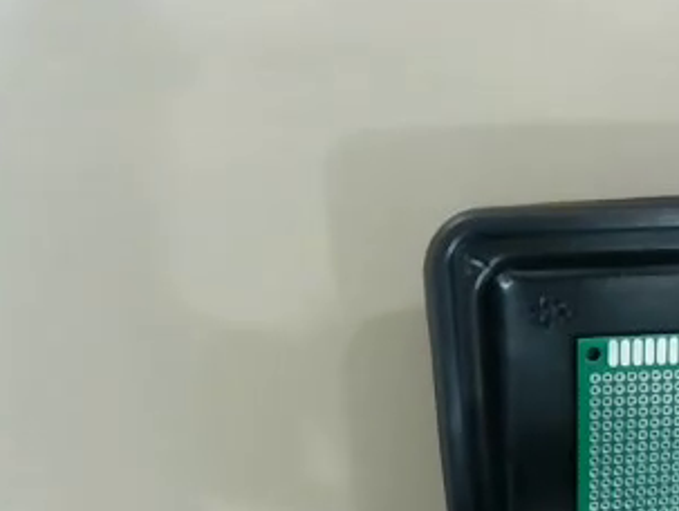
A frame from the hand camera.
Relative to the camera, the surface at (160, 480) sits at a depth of 17 centimetres.
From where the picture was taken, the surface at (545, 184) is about 15 centimetres away.
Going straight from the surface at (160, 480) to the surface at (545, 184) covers 10 centimetres.
